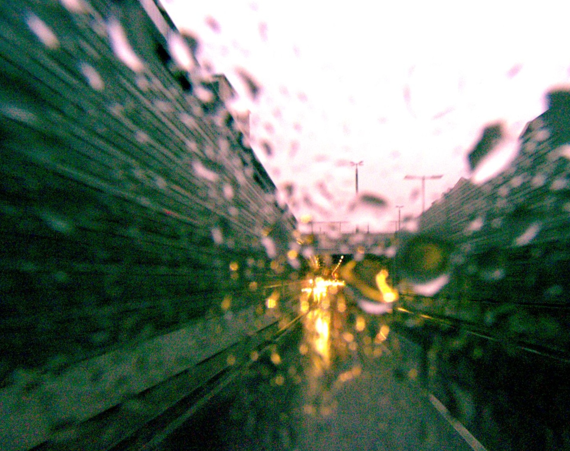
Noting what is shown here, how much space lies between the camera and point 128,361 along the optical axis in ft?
17.0

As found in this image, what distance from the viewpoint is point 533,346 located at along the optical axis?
29.0ft

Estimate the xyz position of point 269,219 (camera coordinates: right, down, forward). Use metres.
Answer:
(-0.64, -0.22, 17.12)

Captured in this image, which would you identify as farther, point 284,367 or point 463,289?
point 463,289

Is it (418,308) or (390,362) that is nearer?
(390,362)

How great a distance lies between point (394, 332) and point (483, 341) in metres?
3.21

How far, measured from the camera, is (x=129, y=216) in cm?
572

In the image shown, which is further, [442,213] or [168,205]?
[442,213]

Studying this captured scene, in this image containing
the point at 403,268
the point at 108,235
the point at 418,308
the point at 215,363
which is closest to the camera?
the point at 108,235

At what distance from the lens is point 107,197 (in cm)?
516

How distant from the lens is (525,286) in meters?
9.96

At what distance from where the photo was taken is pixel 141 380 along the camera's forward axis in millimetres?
5394

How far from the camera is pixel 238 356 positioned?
365 inches

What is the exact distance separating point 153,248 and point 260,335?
834 centimetres

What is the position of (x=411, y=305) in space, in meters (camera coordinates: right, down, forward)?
(8.70, 5.41, 24.52)

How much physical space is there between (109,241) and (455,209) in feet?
50.2

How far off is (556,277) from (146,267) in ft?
29.8

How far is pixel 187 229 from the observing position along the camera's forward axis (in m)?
7.67

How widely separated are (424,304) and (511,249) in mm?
10945

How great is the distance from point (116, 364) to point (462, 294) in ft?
46.5

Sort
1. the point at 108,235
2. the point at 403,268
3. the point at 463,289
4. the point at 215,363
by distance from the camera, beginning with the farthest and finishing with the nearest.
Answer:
the point at 403,268 → the point at 463,289 → the point at 215,363 → the point at 108,235

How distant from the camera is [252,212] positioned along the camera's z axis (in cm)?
1374

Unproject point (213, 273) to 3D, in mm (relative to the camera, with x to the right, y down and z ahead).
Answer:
(-1667, 1167, 9164)
